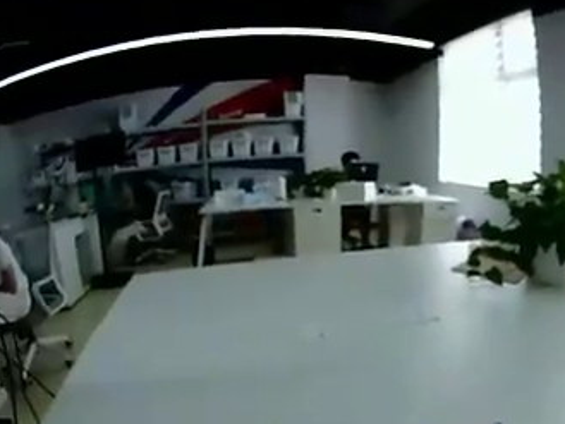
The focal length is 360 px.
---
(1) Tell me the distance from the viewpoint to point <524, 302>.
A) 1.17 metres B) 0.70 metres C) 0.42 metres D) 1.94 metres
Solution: B
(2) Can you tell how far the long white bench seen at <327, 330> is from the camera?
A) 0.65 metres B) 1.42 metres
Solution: A
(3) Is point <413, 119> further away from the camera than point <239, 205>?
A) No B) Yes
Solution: B
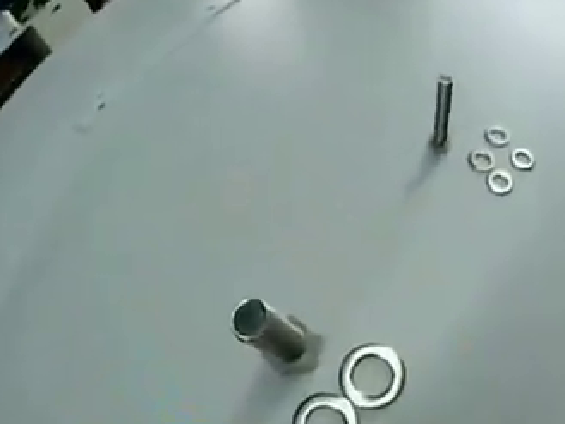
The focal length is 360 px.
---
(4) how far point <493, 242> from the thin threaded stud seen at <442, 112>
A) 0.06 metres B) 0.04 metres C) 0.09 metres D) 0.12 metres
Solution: C
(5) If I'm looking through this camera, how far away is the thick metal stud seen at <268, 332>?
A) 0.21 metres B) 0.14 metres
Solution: B
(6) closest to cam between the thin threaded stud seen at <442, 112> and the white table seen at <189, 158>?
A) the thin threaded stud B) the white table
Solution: A
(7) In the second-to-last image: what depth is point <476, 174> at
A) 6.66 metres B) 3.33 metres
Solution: B
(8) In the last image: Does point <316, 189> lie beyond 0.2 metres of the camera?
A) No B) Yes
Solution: B
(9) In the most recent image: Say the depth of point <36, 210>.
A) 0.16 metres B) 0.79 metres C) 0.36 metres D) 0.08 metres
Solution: C
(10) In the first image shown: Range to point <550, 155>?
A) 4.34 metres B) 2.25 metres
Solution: B
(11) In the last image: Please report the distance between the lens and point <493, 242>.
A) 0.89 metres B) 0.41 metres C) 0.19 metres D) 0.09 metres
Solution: C
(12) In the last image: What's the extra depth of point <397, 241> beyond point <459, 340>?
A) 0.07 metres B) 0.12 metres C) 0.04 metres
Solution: C
